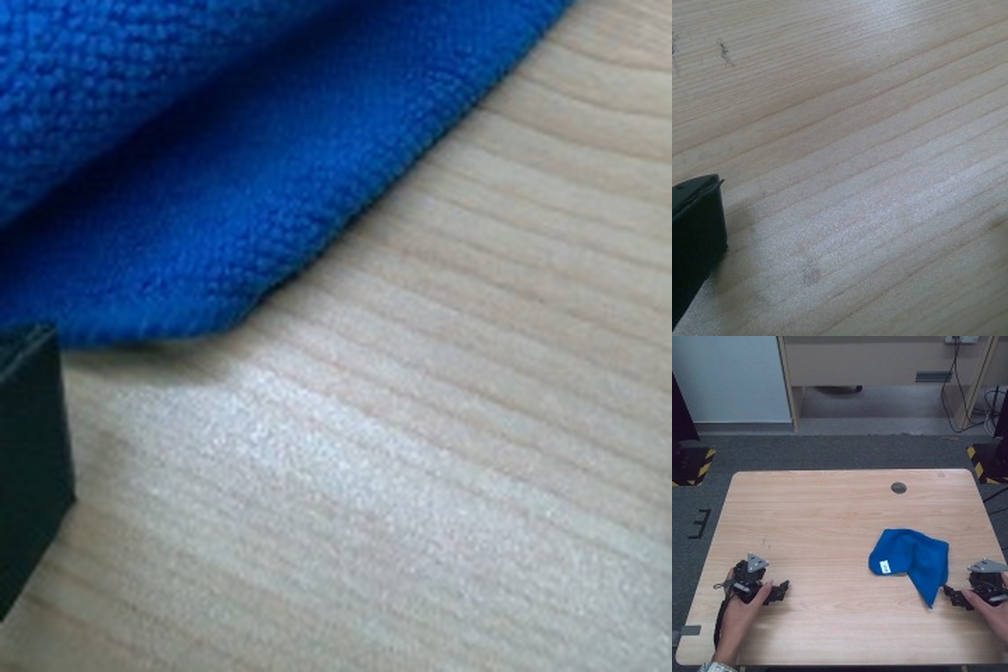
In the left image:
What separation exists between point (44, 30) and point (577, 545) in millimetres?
89

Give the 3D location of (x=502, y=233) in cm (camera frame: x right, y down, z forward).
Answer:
(2.5, -1.5, 11.4)

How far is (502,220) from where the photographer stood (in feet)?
0.377

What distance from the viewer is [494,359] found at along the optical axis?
106mm

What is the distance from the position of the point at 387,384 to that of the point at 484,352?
0.014 metres

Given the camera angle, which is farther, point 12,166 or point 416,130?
point 416,130

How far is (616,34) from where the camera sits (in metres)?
0.130

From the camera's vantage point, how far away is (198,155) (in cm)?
11.6

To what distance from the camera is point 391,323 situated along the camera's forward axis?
108mm

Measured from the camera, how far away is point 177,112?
117 mm

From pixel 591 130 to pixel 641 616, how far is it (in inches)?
2.84

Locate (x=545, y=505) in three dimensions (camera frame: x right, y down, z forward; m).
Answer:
(0.026, 0.021, 0.098)

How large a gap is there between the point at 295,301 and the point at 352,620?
43 mm

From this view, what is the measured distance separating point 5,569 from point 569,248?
8.4 centimetres

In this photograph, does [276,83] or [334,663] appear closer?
[334,663]

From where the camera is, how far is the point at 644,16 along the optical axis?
131mm

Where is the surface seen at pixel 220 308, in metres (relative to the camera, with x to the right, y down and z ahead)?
(-0.016, -0.004, 0.108)

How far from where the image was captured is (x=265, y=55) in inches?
4.65

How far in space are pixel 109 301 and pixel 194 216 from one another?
0.056 feet

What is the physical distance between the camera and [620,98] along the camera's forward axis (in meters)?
0.124
